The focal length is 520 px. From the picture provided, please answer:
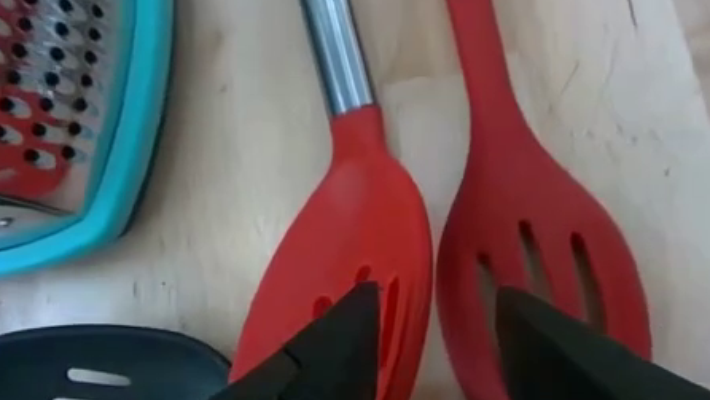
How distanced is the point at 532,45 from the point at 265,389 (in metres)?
0.136

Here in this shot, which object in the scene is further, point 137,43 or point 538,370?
point 137,43

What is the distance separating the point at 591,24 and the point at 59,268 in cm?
19.5

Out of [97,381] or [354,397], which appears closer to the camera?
[354,397]

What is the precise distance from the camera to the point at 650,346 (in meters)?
0.132

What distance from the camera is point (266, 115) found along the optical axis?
17.6 centimetres

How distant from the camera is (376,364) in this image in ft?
0.315

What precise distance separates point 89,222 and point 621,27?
6.71 inches

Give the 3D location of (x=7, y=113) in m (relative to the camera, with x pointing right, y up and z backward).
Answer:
(-0.086, 0.021, -0.134)

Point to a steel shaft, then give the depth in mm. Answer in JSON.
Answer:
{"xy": [331, 23], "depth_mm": 165}

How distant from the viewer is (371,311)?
92 millimetres

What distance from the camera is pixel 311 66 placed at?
17.6cm

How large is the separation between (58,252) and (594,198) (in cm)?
16.0

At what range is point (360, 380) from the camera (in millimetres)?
81

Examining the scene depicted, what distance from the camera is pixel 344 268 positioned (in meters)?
0.144

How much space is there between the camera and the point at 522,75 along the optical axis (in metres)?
0.157

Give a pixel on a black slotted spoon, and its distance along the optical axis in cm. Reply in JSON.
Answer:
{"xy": [53, 386], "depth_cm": 16.6}

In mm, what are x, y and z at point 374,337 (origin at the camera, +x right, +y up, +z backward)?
(4, -25, -94)

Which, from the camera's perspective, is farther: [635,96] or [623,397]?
[635,96]
